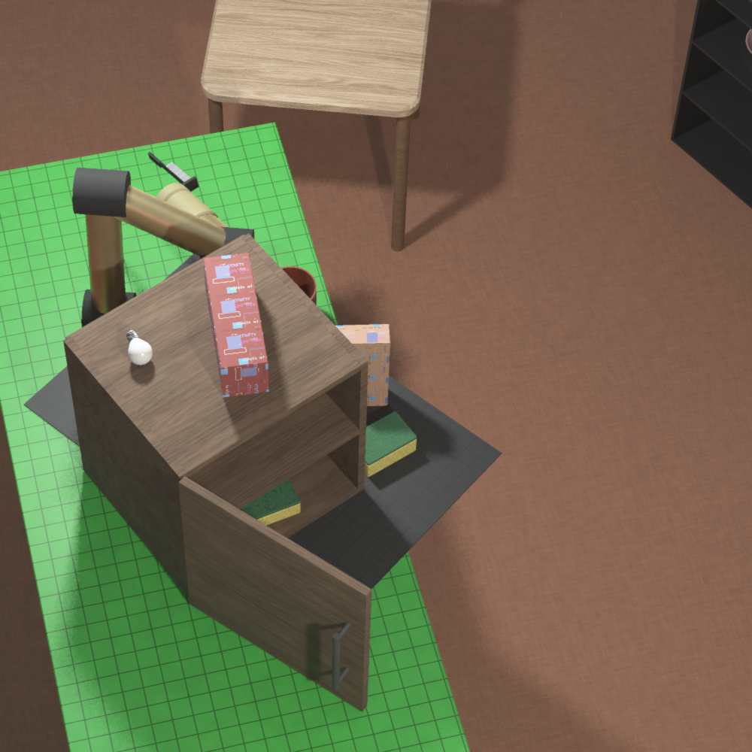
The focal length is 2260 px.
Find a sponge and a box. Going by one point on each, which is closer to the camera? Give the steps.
Sponge: at (387, 443), depth ≈ 369.4 cm
Box: at (236, 325), depth ≈ 333.5 cm
Depths: 333.5 < 369.4
Closer to the camera: box
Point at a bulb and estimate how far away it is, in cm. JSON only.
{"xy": [138, 349], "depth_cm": 335.5}
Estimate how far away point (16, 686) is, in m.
4.23
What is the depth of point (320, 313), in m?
3.44
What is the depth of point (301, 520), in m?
3.64
